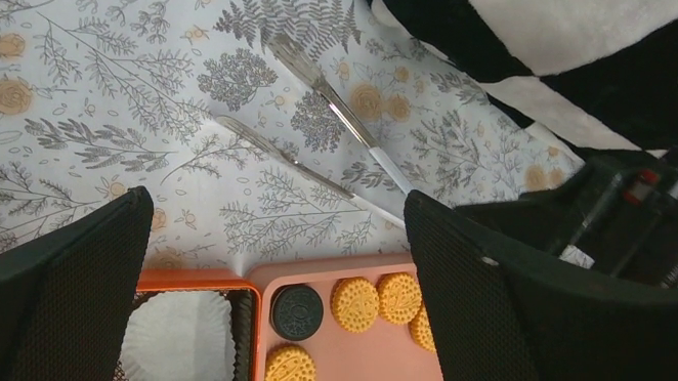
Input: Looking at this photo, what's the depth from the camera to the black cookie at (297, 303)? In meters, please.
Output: around 0.37 meters
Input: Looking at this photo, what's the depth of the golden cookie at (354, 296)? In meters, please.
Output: around 0.39 meters
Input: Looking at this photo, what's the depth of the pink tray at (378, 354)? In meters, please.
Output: around 0.41 meters
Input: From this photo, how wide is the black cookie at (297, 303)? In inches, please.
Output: around 2 inches
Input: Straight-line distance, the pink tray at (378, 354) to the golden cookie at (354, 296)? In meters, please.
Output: around 0.07 meters
